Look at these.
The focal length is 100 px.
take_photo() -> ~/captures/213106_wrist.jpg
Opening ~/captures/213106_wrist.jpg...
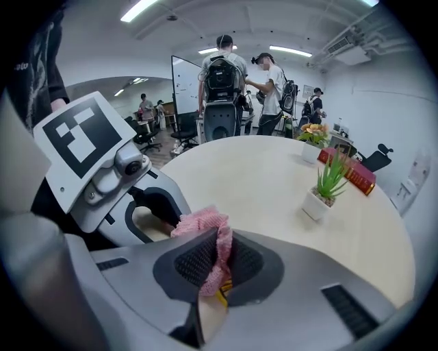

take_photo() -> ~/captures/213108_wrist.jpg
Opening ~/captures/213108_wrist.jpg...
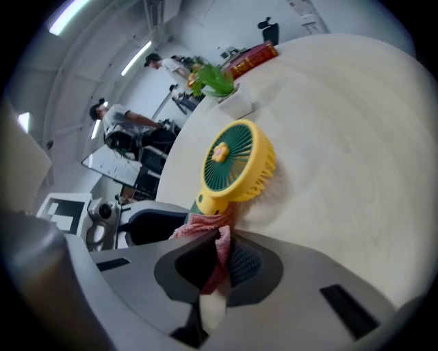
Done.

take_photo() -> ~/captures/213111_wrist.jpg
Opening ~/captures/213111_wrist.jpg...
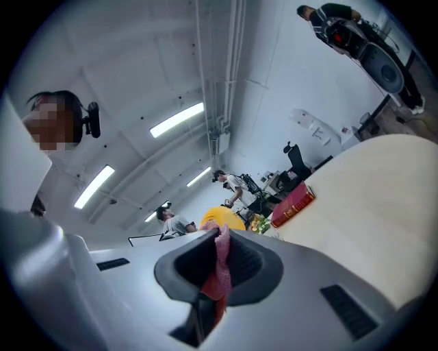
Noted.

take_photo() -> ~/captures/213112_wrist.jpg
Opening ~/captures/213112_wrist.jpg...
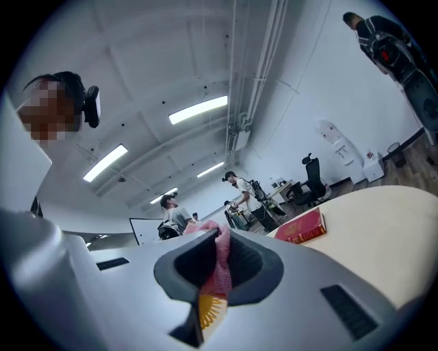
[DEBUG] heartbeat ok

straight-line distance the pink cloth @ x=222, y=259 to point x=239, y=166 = 558cm
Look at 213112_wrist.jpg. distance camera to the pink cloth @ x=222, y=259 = 9cm
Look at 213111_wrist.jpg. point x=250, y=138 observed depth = 326cm
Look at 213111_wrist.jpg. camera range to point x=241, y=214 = 466cm
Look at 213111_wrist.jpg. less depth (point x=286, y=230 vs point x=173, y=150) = point x=286, y=230
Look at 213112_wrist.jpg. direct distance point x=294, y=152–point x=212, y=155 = 319cm
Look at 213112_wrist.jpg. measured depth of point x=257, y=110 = 279cm
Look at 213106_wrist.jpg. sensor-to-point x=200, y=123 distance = 153cm
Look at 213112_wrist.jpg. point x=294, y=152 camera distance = 242cm
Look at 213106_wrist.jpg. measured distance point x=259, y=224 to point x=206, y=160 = 26cm
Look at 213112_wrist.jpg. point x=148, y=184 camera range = 363cm
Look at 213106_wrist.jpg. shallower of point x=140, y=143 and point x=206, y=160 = point x=206, y=160
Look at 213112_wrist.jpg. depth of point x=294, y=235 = 38cm
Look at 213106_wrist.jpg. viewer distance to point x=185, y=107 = 140cm
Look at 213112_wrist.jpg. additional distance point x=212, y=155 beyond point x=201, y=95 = 233cm
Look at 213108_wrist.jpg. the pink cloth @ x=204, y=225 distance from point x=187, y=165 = 20cm
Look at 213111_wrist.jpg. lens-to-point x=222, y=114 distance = 292cm
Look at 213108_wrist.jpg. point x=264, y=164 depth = 8cm
